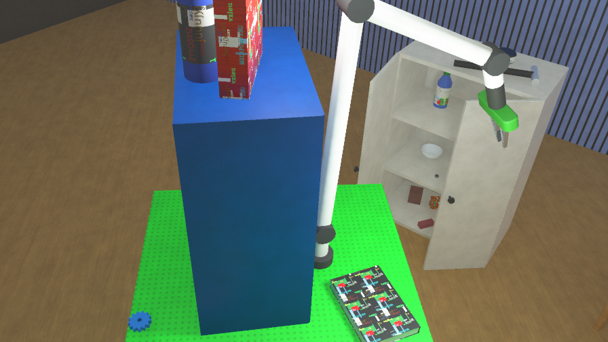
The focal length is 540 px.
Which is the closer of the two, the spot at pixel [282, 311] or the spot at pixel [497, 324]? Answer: spot at pixel [282, 311]
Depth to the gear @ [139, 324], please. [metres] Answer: 1.28
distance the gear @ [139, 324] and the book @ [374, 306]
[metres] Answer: 0.57
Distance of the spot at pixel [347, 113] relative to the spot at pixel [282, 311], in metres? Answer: 0.49
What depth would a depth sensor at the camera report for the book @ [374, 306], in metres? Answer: 1.33
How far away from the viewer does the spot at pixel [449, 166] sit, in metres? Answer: 2.02
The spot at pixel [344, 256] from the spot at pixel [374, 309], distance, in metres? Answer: 0.21
